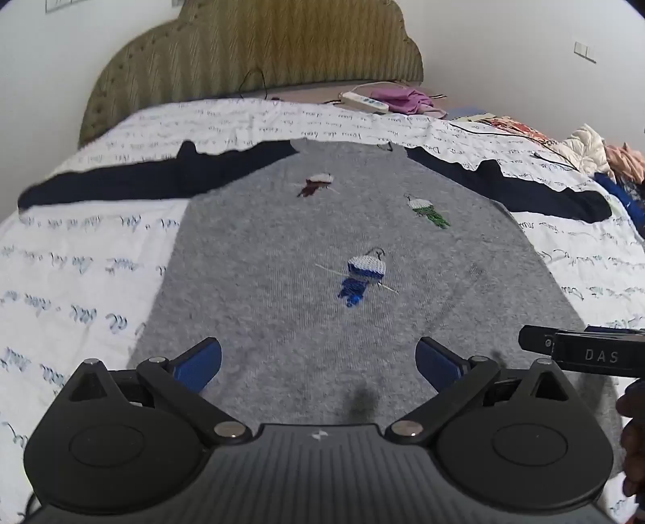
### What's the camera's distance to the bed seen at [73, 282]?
About 10 inches

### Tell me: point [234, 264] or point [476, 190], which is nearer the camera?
Point [234, 264]

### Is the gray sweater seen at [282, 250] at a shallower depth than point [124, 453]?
No

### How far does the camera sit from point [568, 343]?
About 5 inches

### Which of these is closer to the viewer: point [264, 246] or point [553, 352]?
Point [553, 352]

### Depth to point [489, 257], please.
About 12 inches

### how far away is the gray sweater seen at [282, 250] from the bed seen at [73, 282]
About 10 inches

